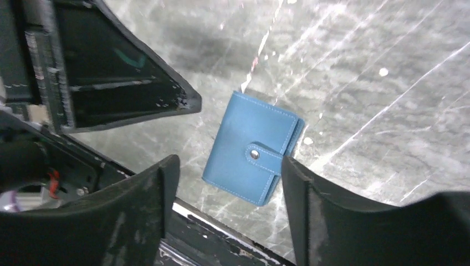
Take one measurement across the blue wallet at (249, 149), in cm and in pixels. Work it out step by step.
Actual size ≈ 10.3 cm
Opposite edges: (230, 193), (270, 105)
Apparent size = √((270 − 230)² + (193 − 105)²) = 97 px
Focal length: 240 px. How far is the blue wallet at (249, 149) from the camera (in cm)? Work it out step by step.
Distance = focal length × actual size / apparent size = 240 × 10.3 / 97 = 25.5 cm
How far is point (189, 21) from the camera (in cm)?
26.5
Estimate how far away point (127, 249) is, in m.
0.088
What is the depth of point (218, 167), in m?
0.260
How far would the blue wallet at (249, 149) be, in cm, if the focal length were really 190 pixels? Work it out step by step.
Distance = focal length × actual size / apparent size = 190 × 10.3 / 97 = 20.2 cm
